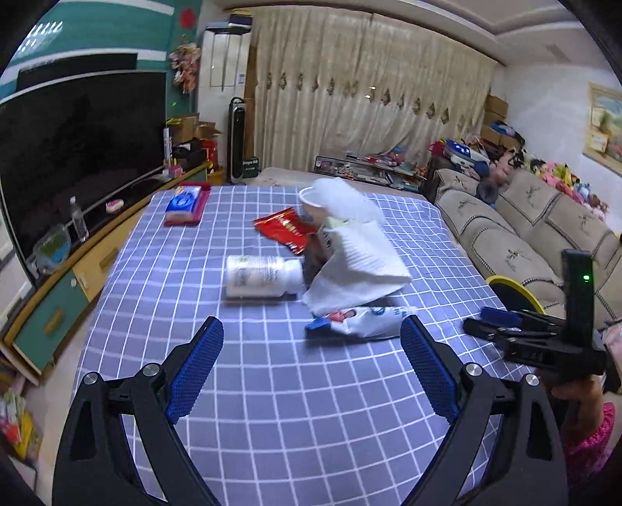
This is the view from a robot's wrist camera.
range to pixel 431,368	3.0 inches
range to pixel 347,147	104.1 inches
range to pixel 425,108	85.1 inches
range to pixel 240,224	15.9 inches
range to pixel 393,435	6.3 inches
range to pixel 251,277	9.9 inches
